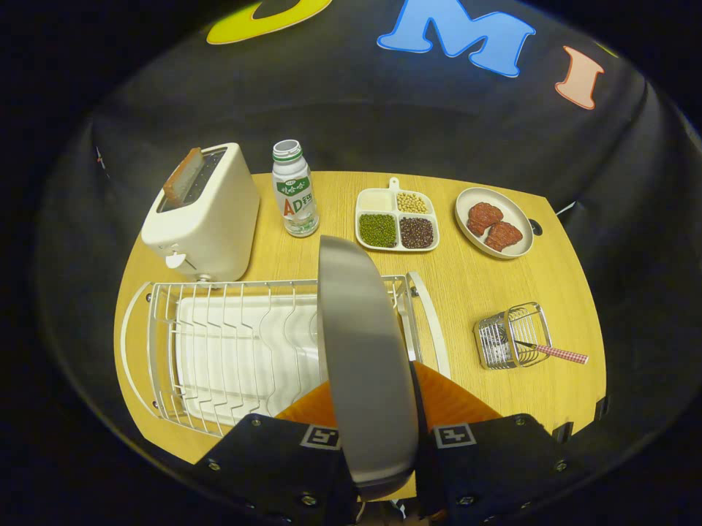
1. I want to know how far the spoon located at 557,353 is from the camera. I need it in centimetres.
19.9
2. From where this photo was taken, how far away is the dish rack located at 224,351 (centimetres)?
31.7
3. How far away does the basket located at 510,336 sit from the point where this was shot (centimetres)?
25.2
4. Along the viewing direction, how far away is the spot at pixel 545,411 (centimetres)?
24.5
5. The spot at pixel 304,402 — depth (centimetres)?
8.9
